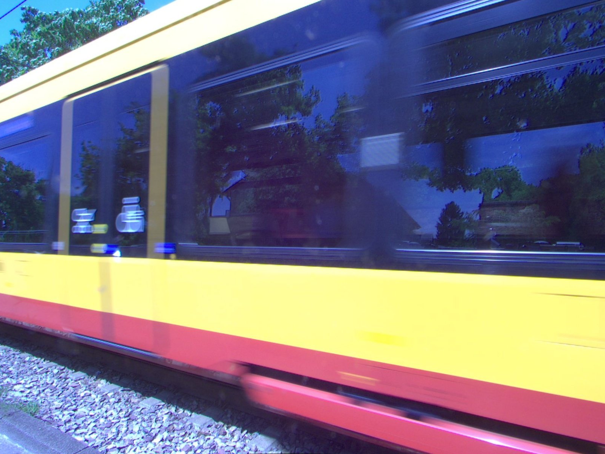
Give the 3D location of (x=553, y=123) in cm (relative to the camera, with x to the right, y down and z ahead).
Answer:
(246, -97, 376)

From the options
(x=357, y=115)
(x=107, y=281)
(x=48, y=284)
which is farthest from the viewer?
(x=48, y=284)

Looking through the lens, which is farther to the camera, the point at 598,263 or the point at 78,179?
the point at 78,179

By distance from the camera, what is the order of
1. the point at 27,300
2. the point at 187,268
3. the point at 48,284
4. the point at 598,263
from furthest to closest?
1. the point at 27,300
2. the point at 48,284
3. the point at 187,268
4. the point at 598,263

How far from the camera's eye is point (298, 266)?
225 cm

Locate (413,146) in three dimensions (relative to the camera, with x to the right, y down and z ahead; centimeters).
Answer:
(126, -87, 428)

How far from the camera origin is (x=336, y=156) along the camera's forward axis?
2.24 meters

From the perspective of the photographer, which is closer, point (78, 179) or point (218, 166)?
point (78, 179)

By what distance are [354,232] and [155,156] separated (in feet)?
6.35

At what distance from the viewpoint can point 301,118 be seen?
230 cm

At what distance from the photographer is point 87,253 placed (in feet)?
11.4

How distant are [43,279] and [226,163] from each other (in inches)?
115

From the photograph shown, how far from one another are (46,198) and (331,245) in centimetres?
355

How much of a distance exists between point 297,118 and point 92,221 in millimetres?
2415

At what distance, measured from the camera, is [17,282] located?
4303 mm

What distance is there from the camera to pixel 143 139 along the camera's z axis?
3123mm

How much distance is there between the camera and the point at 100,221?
3521 millimetres

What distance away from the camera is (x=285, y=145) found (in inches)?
203

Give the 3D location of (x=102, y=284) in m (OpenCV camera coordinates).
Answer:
(-1.89, 0.52, 3.42)

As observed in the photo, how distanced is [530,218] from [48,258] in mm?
4384

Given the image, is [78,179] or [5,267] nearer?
[78,179]

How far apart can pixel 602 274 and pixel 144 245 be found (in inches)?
119

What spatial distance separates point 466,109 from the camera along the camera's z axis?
76.2 inches
